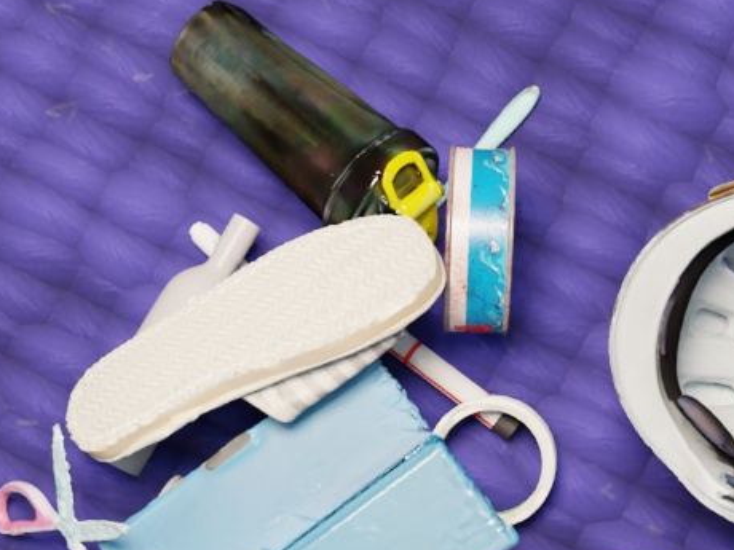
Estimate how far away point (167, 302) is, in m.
1.012
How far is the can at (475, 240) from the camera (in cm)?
101.5
